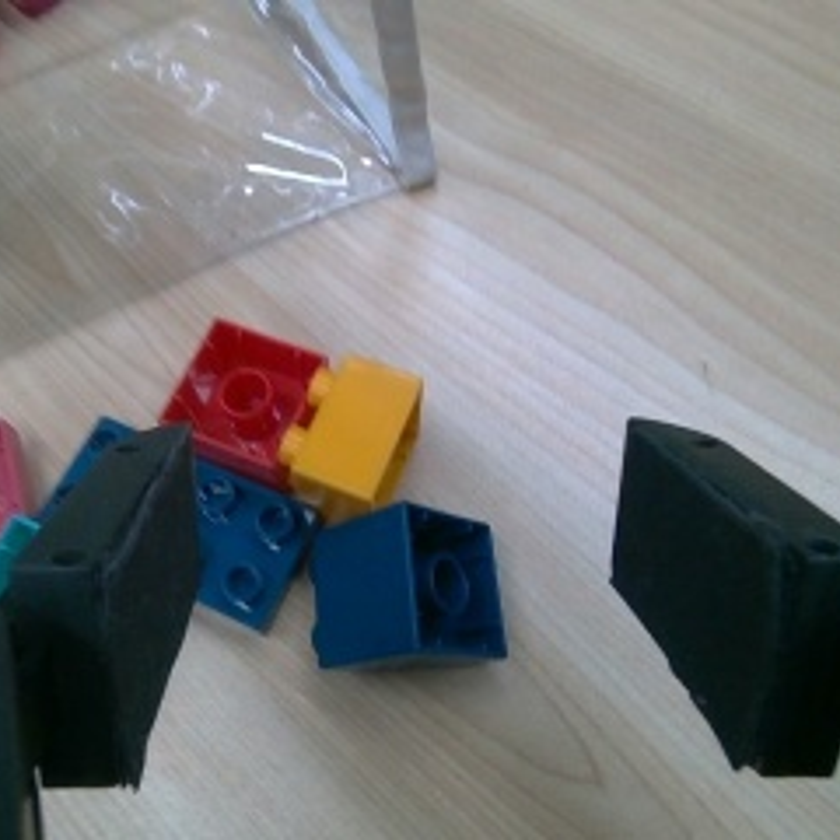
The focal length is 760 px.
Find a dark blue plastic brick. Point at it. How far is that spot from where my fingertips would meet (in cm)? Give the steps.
Where the fingertips would meet: pixel (405, 464), depth: about 11.2 cm
Dark blue plastic brick: pixel (411, 582), depth: about 15.8 cm
Ahead = object depth - fingertip depth = 15.8 - 11.2 = 4.6 cm
Right of the fingertips: about 0.5 cm
Down from the fingertips: about 2.7 cm
Total distance = sqrt(ahead^2 + right^2 + down^2) = sqrt(4.6^2 + 0.5^2 + 2.7^2) = 5.4 cm
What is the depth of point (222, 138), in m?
0.24
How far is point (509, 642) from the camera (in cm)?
17.8
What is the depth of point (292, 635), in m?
0.18
